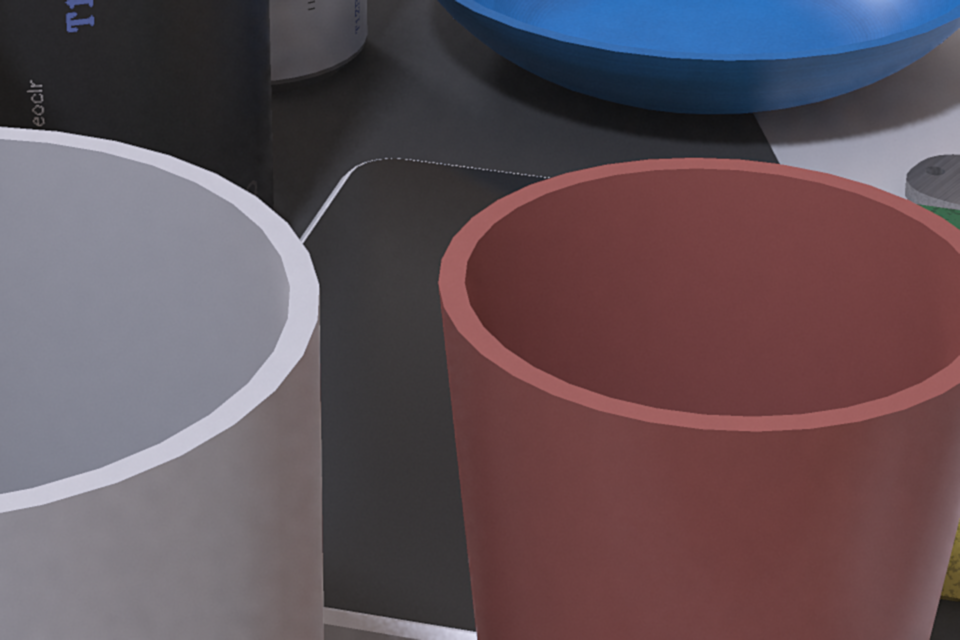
- deeper of point column 822, row 98 and point column 200, row 425: point column 822, row 98
- point column 767, row 280 vs point column 189, row 546 nearer: point column 189, row 546
- distance between point column 822, row 98 and point column 251, row 397: 12.5 inches
